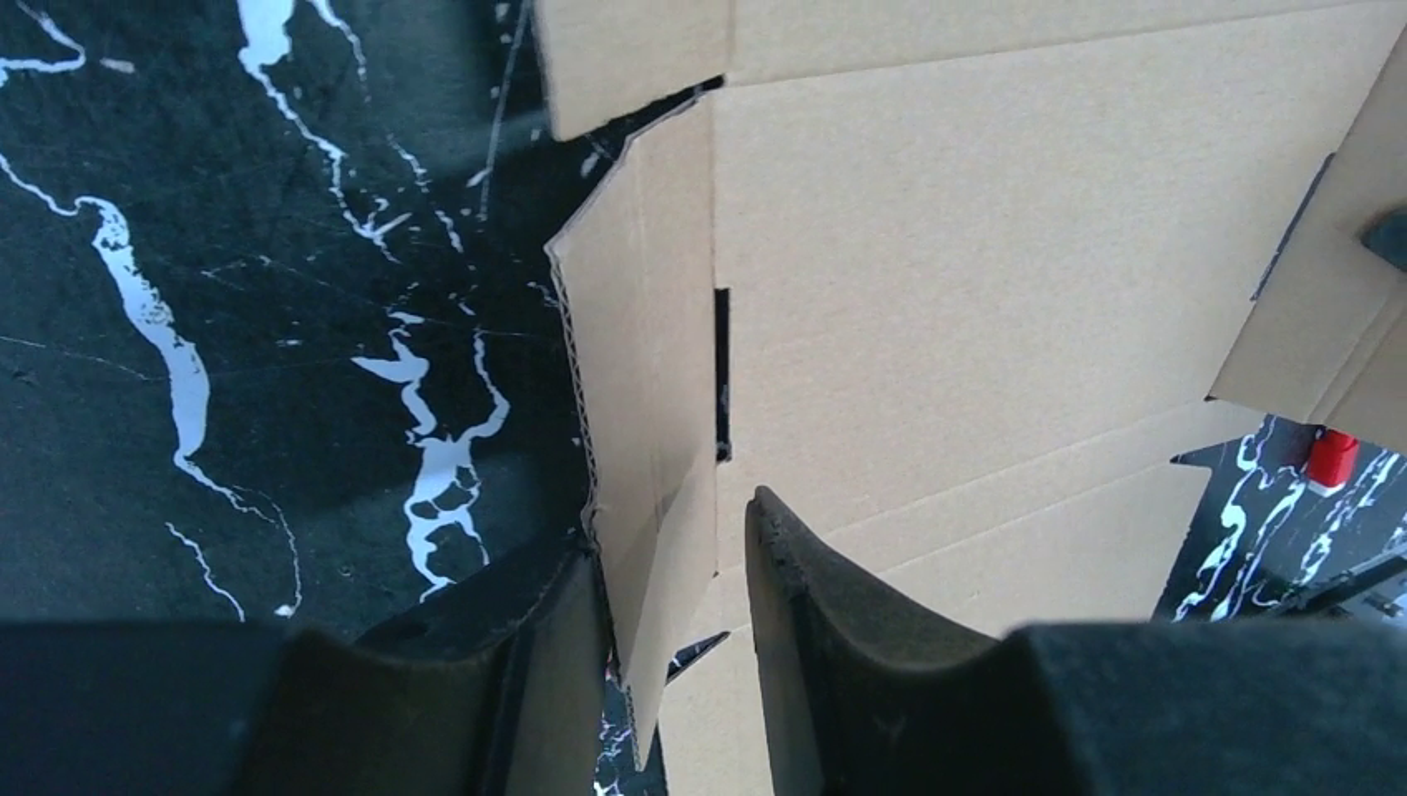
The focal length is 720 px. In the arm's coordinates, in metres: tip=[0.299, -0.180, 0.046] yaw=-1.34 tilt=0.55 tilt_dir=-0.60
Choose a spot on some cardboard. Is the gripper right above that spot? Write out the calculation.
Cardboard: pixel (984, 224)
Spot straight below the gripper: (650, 450)
Offset right in the picture ≈ 0.096 m
Offset up in the picture ≈ 0.039 m
Picture right, in the arm's axes = (cos(yaw), sin(yaw)) = (cos(-1.34), sin(-1.34)) = (0.229, -0.973)
Picture up, in the arm's axes = (-sin(yaw), cos(yaw)) = (0.973, 0.229)
Move = offset right · picture right + offset up · picture up = 0.096 · (0.229, -0.973) + 0.039 · (0.973, 0.229) = (0.060, -0.084) m
Goal = tip + move = (0.299, -0.180) + (0.060, -0.084) = (0.359, -0.264) m
Distance to move = √(0.060² + (-0.084)²) = 0.103 m
Lined up (within 0.02 m)? 0.103 ≥ 0.02, so no
